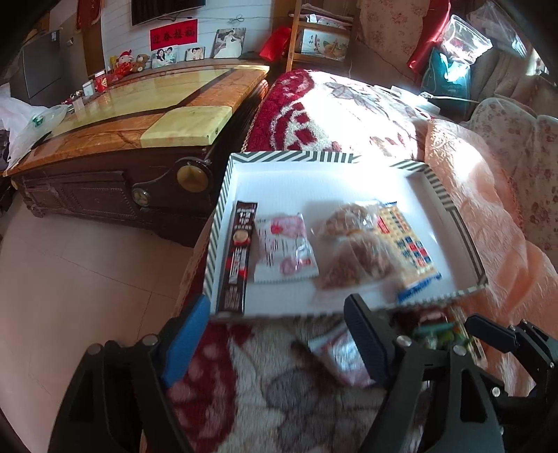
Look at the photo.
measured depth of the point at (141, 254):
66 cm.
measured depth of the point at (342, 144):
30 cm.
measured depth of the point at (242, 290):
20 cm.
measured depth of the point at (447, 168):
25 cm.
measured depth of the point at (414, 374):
5 cm.
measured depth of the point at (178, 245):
69 cm.
